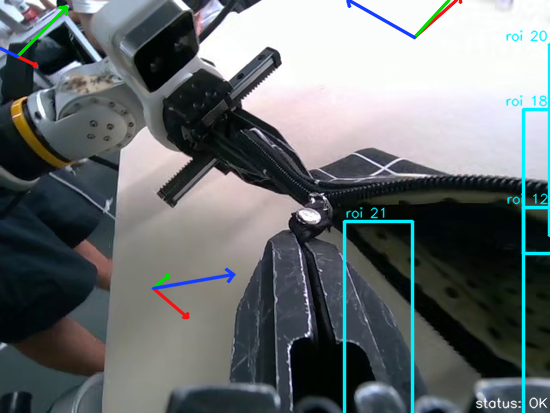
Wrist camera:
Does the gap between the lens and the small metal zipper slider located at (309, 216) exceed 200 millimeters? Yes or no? no
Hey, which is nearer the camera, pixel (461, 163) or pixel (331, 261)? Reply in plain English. That's pixel (331, 261).
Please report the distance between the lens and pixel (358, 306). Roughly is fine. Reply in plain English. Its depth is about 65 millimeters.
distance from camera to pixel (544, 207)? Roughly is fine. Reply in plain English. Estimated at 86 millimeters.
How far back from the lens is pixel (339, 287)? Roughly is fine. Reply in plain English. Maybe 68 millimeters.
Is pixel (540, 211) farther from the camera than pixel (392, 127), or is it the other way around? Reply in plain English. Pixel (392, 127), it's more distant.
